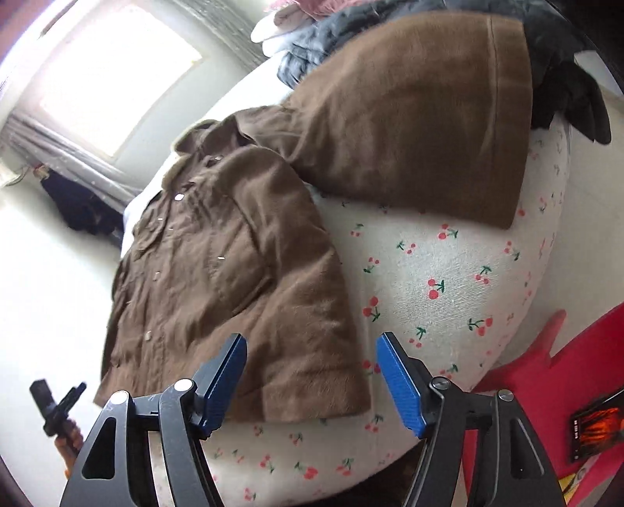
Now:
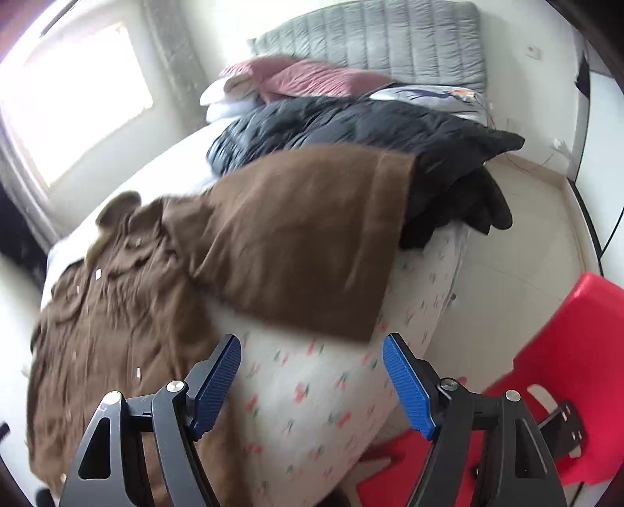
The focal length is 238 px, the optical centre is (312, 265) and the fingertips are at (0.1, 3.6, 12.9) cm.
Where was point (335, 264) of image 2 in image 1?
[465, 126]
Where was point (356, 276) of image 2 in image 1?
[492, 140]
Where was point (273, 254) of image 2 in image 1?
[387, 120]
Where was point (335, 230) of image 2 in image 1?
[457, 88]
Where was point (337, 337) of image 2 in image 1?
[473, 222]
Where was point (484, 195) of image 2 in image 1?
[588, 90]
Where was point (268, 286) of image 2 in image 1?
[385, 158]
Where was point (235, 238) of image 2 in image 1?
[335, 115]
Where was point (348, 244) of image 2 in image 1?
[477, 102]
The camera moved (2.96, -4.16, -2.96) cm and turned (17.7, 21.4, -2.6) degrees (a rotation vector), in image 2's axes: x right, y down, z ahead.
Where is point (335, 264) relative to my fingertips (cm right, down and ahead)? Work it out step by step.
In image 1: (465, 126)
Lens distortion: too large to triangulate
Depth ≈ 18.3 cm
Right of the camera = (x − centre x) × depth ÷ focal length = (335 − 312) × 18.3 ÷ 238 = 1.8 cm
Down from the camera = (y − centre y) × depth ÷ focal length = (264 − 265) × 18.3 ÷ 238 = -0.1 cm
Offset = (right, down, depth) − fingertips = (1.8, -0.1, 18.3) − (0.1, 3.6, 12.9) = (1.7, -3.7, 5.4) cm
Between the fingers? no
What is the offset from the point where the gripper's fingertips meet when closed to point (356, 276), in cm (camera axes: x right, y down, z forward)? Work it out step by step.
In image 1: (492, 140)
Lens distortion: too large to triangulate
Depth ≈ 17.8 cm
Right of the camera = (x − centre x) × depth ÷ focal length = (356 − 312) × 17.8 ÷ 238 = 3.3 cm
Down from the camera = (y − centre y) × depth ÷ focal length = (276 − 265) × 17.8 ÷ 238 = 0.8 cm
Offset = (right, down, depth) − fingertips = (3.3, 0.8, 17.8) − (0.1, 3.6, 12.9) = (3.2, -2.8, 4.9) cm
Between the fingers? no
